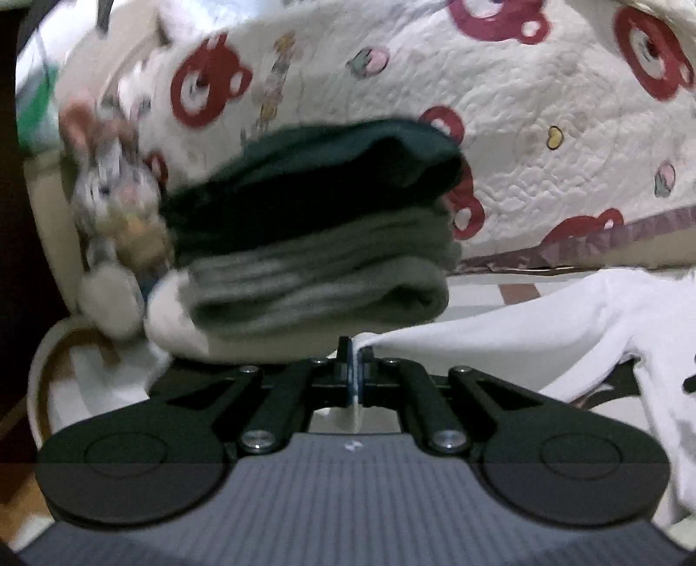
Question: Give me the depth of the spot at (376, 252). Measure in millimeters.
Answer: around 210 millimeters

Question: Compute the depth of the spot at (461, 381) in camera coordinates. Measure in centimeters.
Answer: around 8.7 centimeters

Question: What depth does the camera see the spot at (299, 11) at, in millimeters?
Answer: around 480 millimeters

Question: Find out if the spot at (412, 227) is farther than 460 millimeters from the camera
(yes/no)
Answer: no

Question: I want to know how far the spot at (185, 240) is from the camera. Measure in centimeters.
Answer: around 22.4 centimeters

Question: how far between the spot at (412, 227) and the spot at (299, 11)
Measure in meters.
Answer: around 0.585 meters

